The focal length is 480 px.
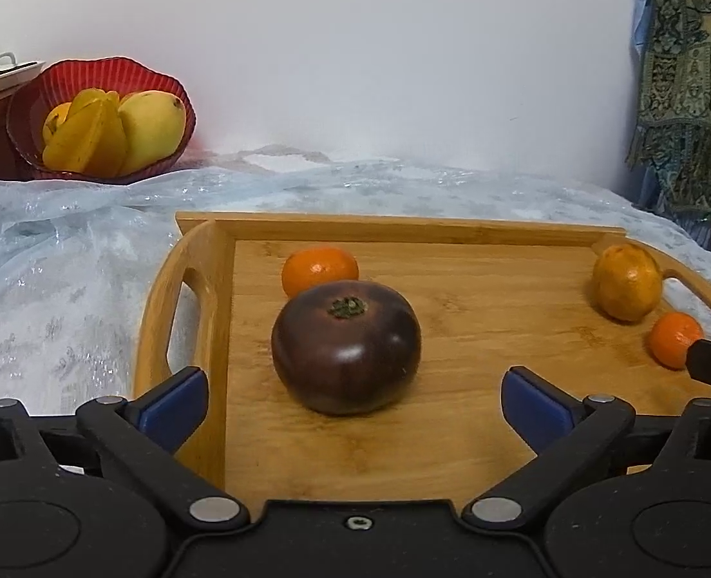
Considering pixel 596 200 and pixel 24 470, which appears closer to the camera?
pixel 24 470

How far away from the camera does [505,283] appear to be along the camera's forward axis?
1.047 ft

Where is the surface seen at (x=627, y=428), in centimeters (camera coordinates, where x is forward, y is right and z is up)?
(8.4, 5.5, -2.9)

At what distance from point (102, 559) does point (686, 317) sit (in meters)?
0.311

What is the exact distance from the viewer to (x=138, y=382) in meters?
0.169

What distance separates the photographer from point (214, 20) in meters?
0.533

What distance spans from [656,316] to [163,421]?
1.065 ft

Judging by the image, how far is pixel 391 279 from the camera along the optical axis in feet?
1.006

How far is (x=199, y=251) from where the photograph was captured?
264 millimetres

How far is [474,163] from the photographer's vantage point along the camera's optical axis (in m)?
0.702

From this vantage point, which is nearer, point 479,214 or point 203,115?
point 479,214

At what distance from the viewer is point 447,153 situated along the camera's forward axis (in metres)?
0.686

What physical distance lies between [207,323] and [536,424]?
17.5cm

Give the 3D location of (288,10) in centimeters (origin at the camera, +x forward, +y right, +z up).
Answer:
(54.4, -8.8, 35.8)

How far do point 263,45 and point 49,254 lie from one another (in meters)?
0.409

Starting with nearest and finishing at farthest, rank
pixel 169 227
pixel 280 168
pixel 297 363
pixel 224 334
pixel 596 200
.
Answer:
pixel 297 363
pixel 224 334
pixel 169 227
pixel 280 168
pixel 596 200

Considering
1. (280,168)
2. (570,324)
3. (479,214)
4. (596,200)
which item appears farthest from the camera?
(596,200)

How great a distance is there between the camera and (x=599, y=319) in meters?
0.291

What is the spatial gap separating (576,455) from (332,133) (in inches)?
24.57

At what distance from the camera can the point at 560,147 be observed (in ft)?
2.325

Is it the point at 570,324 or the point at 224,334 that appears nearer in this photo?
the point at 224,334

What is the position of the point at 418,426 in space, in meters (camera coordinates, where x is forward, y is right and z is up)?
(0.206, 0.028, -0.061)

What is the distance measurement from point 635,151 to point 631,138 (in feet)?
0.263
